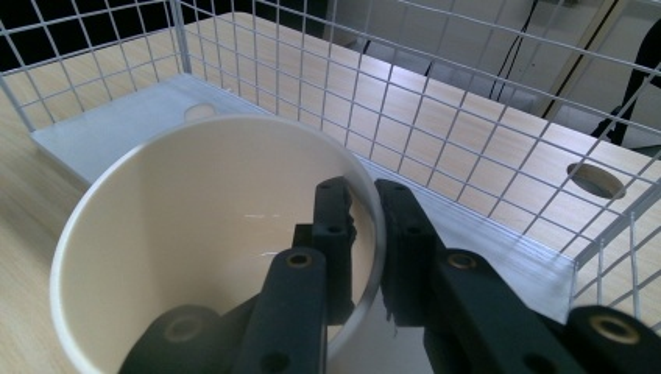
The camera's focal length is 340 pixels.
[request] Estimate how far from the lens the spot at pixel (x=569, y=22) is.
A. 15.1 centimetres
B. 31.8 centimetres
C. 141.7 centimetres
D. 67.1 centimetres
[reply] C.
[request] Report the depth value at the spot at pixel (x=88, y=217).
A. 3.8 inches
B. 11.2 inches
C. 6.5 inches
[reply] A.
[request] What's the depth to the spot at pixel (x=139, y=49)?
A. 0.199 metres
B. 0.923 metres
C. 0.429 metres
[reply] C.
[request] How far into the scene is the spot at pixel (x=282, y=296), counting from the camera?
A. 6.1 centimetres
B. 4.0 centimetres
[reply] A.
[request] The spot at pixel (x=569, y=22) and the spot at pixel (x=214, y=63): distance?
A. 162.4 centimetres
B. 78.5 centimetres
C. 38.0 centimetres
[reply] A.
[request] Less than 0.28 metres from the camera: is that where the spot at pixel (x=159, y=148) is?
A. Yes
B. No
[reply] A.
